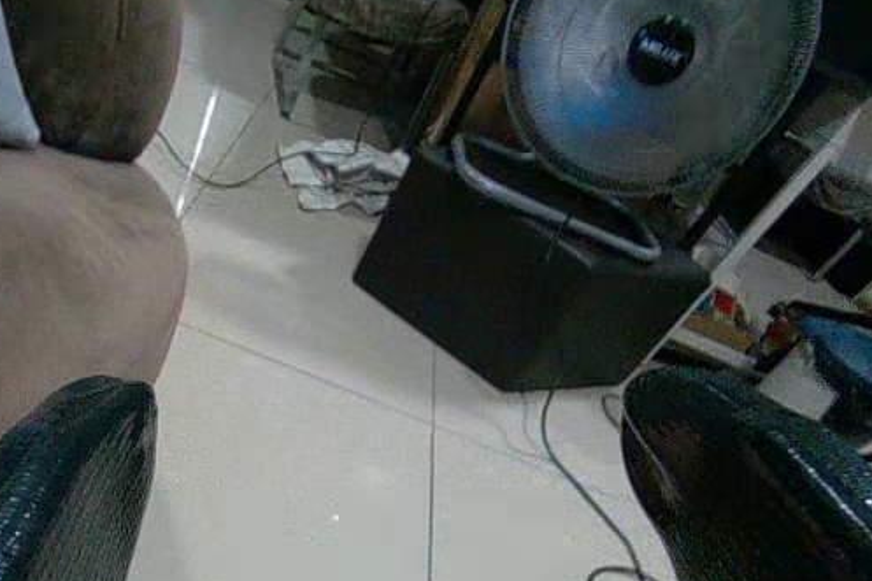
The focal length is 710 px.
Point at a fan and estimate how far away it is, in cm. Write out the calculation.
Pixel: (655, 53)
Endpoints: (512, 7), (776, 119)
Size in the image = √((776 - 512)² + (119 - 7)²) = 287 px
Actual size ≈ 46.7 cm
Depth = focal length · actual size / size in the image = 710 · 46.7 / 287 = 115.5 cm
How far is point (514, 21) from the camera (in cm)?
116.8
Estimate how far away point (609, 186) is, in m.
1.250
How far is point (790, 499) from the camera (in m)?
0.069
